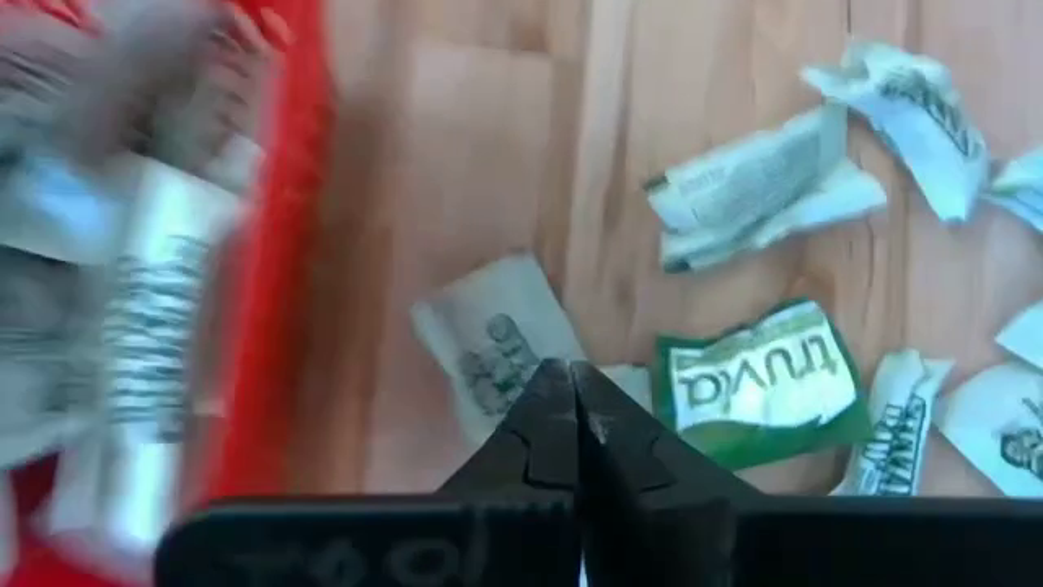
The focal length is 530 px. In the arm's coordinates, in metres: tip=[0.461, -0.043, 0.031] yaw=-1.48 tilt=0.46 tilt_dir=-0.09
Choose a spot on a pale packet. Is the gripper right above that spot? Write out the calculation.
Pale packet: pixel (488, 341)
Where the gripper would land: (557, 384)
Error right in the image ~ -0.018 m
Error up in the image ~ 0.011 m
Image right, in the arm's axes = (cos(yaw), sin(yaw)) = (cos(-1.48), sin(-1.48)) = (0.091, -0.996)
Image up, in the arm's axes = (-sin(yaw), cos(yaw)) = (0.996, 0.091)
Move = error right * image right + error up * image up = -0.018 * (0.091, -0.996) + 0.011 * (0.996, 0.091) = (0.009, 0.019) m
Goal = tip + move = (0.461, -0.043) + (0.009, 0.019) = (0.470, -0.024) m
Distance to move = sqrt(0.009**2 + 0.019**2) = 0.021 m
Lined up (within 0.02 m)? 0.021 >= 0.02, so no
